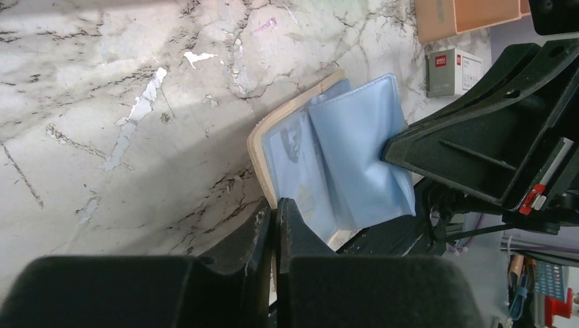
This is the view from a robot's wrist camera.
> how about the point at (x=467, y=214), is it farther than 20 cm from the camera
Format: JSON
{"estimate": true}
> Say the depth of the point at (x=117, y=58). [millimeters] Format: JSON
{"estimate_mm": 142}
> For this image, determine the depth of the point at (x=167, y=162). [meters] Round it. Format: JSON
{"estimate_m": 0.16}
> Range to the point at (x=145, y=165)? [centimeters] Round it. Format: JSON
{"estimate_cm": 15}
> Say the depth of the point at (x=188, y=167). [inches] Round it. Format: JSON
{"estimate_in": 7}
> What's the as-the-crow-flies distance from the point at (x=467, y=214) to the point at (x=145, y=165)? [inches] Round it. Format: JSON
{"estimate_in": 19}
